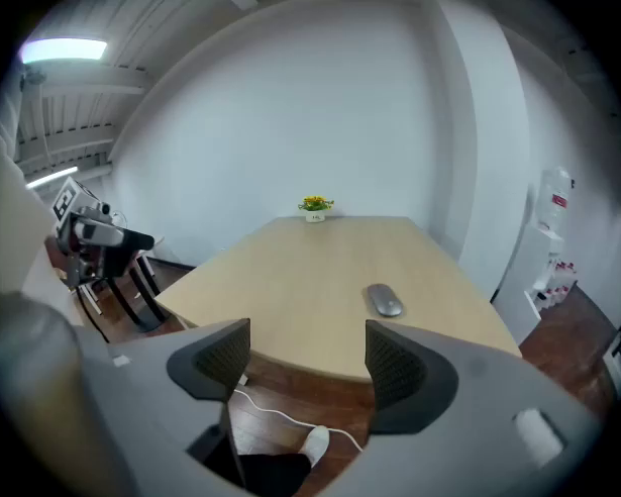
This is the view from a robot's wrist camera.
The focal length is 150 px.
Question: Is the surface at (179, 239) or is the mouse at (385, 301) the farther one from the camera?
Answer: the surface at (179, 239)

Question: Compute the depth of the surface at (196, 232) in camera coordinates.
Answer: 61 inches

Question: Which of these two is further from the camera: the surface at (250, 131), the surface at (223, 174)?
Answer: the surface at (223, 174)

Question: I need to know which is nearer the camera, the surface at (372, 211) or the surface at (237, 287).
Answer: the surface at (237, 287)

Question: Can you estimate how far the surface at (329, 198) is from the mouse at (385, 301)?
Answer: 36 inches

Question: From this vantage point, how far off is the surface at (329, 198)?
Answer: 42 inches

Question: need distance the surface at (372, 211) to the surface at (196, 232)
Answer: 74 inches

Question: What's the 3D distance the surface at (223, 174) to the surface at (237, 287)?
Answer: 47 inches

